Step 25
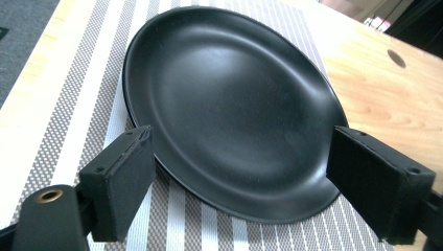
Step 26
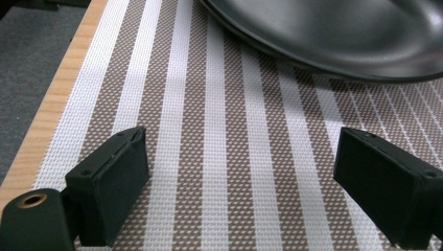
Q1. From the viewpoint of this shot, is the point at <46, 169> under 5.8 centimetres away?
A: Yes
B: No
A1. B

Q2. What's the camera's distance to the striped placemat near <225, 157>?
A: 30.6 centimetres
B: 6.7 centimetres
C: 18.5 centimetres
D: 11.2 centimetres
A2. D

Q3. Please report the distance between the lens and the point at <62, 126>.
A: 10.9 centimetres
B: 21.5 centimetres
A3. A

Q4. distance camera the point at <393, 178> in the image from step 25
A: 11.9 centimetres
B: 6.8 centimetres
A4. B

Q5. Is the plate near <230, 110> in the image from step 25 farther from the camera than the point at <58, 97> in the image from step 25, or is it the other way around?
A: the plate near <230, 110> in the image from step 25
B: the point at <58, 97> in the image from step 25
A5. A

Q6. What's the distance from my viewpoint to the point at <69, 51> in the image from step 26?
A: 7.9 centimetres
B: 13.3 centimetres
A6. B

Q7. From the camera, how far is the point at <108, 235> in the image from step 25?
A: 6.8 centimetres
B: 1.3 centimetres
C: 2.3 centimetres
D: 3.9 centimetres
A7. A

